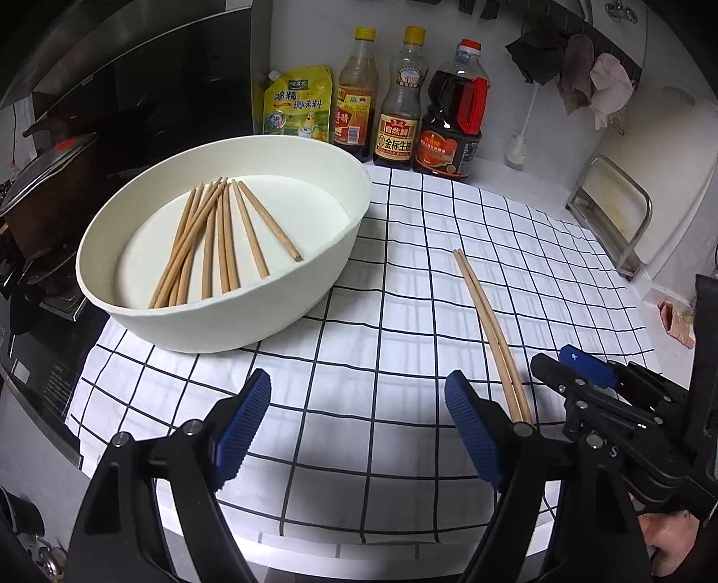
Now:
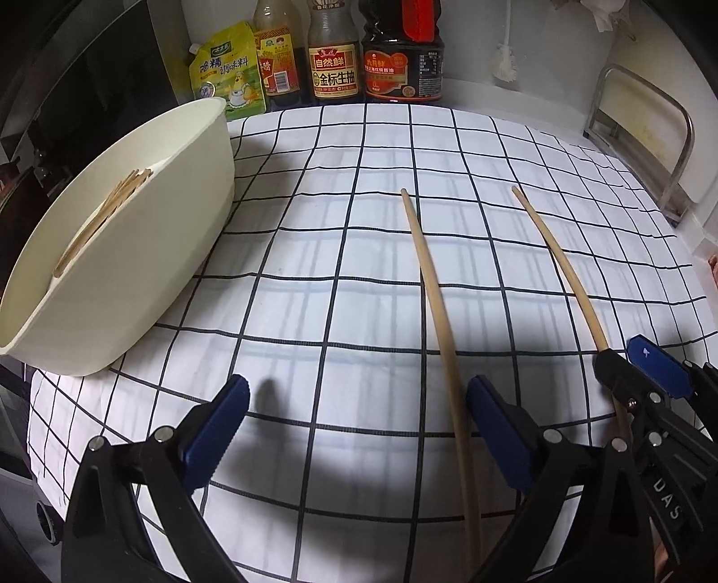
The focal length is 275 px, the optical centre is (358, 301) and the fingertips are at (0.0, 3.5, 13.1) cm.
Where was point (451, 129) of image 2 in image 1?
[479, 206]
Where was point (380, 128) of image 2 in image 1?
[433, 197]
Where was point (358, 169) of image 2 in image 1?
[425, 229]
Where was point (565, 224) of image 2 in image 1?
[548, 280]
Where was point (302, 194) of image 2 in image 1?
[393, 240]
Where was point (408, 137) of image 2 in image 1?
[451, 207]
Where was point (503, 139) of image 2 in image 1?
[511, 217]
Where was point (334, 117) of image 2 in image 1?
[400, 181]
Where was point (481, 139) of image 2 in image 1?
[498, 215]
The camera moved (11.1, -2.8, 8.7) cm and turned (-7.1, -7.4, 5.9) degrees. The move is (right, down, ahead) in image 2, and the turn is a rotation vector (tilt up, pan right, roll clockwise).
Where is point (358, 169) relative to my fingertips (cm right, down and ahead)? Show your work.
Match in image 1: (425, 229)
Lens distortion: small
With the camera's turn undone = (425, 229) rotated by (7.1, 7.4, -5.9) degrees = (458, 178)
Shift in x = 458 - 358 = 100 px
Pixels from centre = 458 - 358 = 100 px
Depth = (focal length * move right - pixels from centre * move ahead) / shift = (275 * 11.1 - 100 * 8.7) / 100 = (3052.5 - 870) / 100 = 2182.5 / 100 = 21.8 cm
Right of the camera: about 0.0 cm
Down from the camera: about -11.4 cm
From the fingertips = (right, down, depth) - fingertips = (0.0, -11.4, 21.8) - (0.0, 3.5, 13.1) = (0.0, -14.9, 8.7) cm
If I closed now, would that point be between the fingertips? no
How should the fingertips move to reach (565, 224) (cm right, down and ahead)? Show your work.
Match in image 1: (548, 280)
Lens distortion: too large to triangulate
Estimated depth: about 16.9 cm
Right of the camera: about 16.7 cm
Down from the camera: about -6.2 cm
From the fingertips = (right, down, depth) - fingertips = (16.7, -6.2, 16.9) - (0.0, 3.5, 13.1) = (16.7, -9.7, 3.8) cm
If I closed now, would that point be between the fingertips? no
